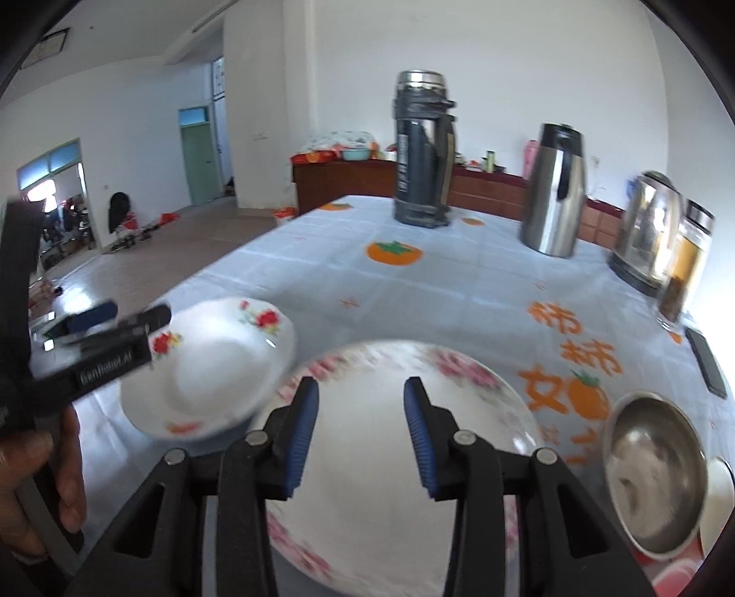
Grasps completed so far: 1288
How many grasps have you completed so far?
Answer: 1288 grasps
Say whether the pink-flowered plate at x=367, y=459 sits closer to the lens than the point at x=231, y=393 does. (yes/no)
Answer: yes
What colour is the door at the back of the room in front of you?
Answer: Green
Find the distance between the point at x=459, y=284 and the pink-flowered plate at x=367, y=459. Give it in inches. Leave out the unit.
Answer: 10.3
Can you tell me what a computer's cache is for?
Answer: A cache keeps frequently used data close at hand so the computer can get to it faster.
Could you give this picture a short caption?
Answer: Gripper over floral plates on a table
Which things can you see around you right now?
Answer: I can see floral plates, a metal bowl, several flasks and jugs, a phone, a covered table, a green door and a long wooden cabinet.
